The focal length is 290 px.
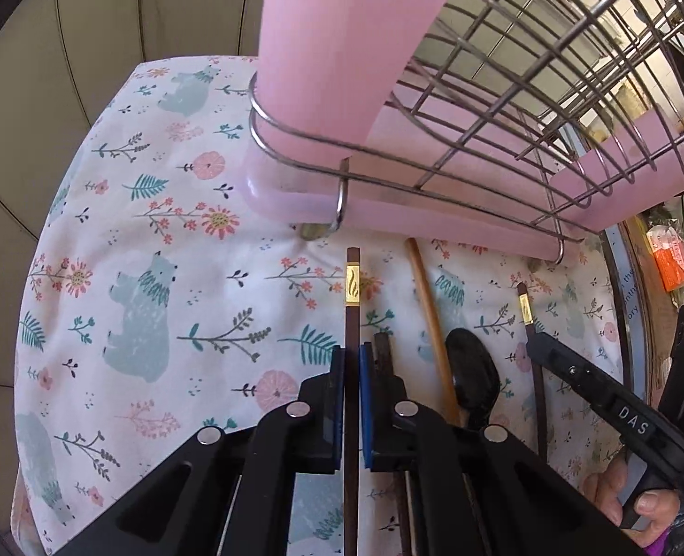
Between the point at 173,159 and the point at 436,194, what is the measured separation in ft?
0.519

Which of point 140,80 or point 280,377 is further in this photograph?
point 140,80

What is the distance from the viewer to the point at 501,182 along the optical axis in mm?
169

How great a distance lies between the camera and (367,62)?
0.077m

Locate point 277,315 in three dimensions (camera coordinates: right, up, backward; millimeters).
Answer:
(-32, -18, -138)

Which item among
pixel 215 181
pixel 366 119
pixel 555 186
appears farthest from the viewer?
pixel 555 186

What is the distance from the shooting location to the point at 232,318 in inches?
5.21

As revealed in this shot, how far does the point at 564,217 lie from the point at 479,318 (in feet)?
0.342

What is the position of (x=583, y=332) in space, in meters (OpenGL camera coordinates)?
(0.233, -0.053, -0.204)

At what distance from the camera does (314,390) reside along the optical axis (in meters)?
0.094

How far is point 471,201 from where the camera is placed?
152 mm

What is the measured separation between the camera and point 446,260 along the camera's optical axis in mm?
177

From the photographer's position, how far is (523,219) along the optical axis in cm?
16.2

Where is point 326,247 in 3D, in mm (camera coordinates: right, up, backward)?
(-9, 17, -160)

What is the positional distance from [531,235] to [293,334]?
0.166 metres

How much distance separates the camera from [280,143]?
0.117m

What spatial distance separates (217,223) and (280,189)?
0.144 feet

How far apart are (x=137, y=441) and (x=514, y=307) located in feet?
0.815

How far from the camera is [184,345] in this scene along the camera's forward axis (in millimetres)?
121

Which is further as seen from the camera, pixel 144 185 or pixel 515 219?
pixel 515 219

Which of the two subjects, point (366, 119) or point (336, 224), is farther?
point (336, 224)

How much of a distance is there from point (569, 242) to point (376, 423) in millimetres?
211

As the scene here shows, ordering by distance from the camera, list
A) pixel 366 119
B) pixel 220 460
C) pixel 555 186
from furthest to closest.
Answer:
1. pixel 555 186
2. pixel 366 119
3. pixel 220 460
